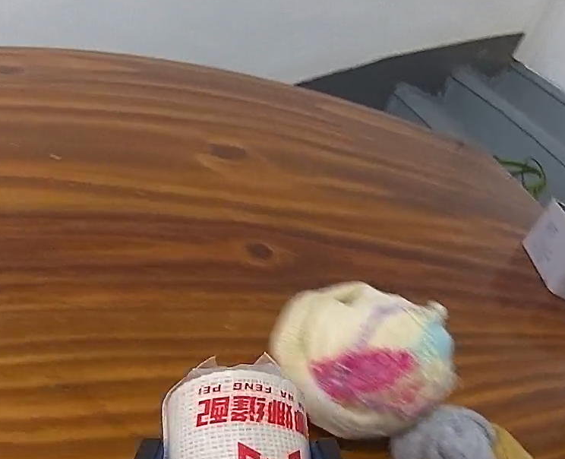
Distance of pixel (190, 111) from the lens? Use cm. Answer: 37
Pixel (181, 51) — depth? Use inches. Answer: 61
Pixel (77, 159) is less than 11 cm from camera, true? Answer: no
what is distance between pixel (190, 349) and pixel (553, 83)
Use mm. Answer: 1953
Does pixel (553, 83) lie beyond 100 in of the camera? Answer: no
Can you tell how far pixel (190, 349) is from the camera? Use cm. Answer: 18
